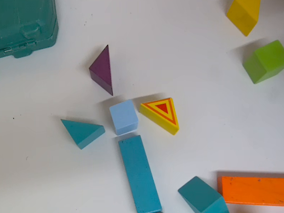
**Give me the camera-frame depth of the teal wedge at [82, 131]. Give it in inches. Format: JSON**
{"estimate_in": 12}

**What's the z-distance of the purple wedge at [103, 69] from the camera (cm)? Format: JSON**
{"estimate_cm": 32}

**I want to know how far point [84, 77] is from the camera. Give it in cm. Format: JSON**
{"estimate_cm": 35}

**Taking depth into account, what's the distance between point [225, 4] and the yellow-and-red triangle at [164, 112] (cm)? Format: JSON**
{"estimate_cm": 18}

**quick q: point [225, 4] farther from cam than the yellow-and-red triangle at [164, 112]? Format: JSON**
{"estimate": true}

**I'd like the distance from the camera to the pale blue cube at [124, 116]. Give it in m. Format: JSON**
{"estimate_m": 0.30}

